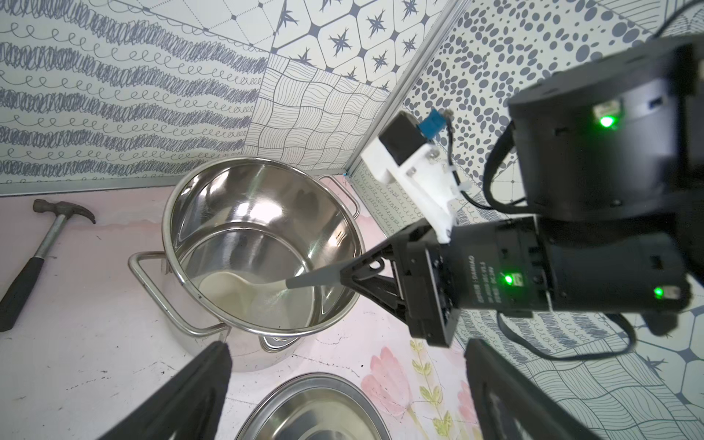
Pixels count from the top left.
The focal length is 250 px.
more distant: the spot at (168, 389) or the spot at (478, 96):
spot at (478, 96)
closer one (the spot at (266, 161), the spot at (585, 231)):
spot at (585, 231)
3D dist the spot at (106, 349) to the spot at (168, 389) (millimeters):
350
closer one (the spot at (442, 391), the spot at (199, 216)):
spot at (199, 216)
the spot at (106, 349) depth estimate (millimeters):
298
Euclidean the spot at (199, 216)–the spot at (266, 161) (millimeters):
131
